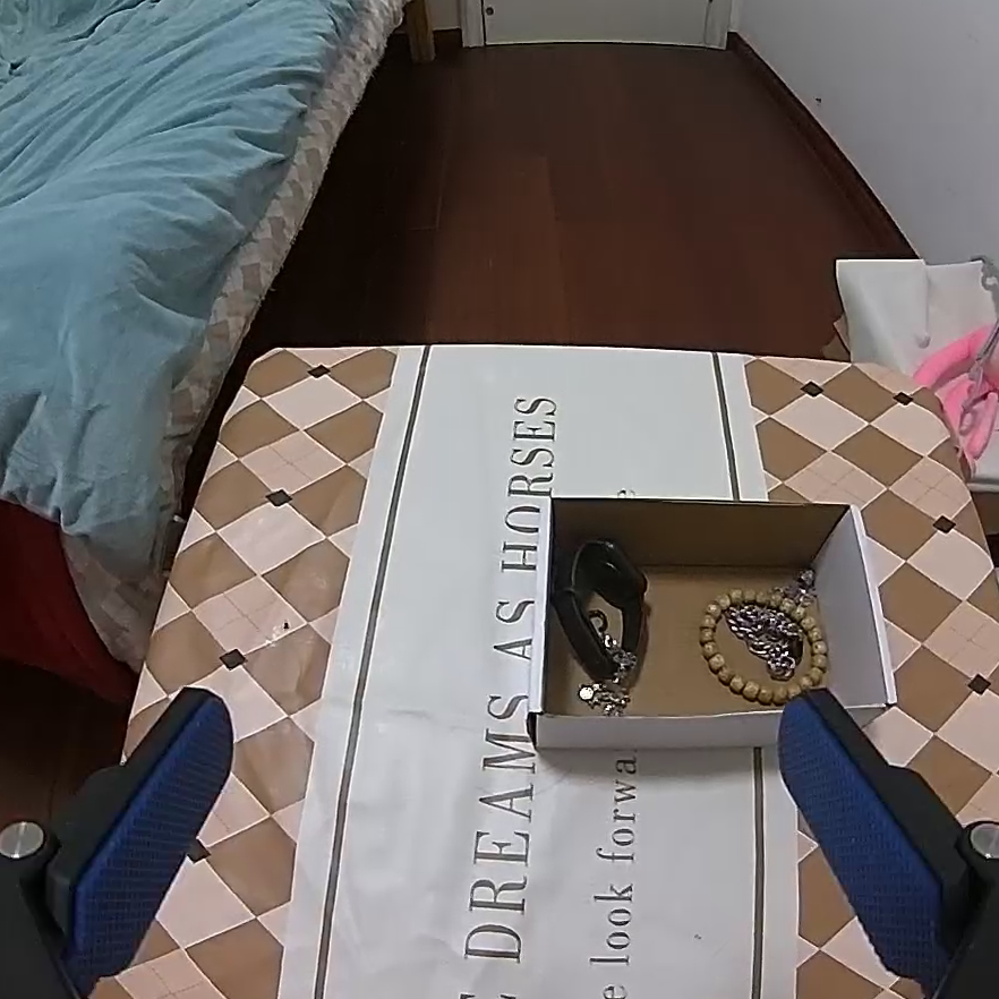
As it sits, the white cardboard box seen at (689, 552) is 6.8 centimetres tall.
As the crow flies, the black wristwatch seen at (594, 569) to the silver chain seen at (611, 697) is 7.4 centimetres.
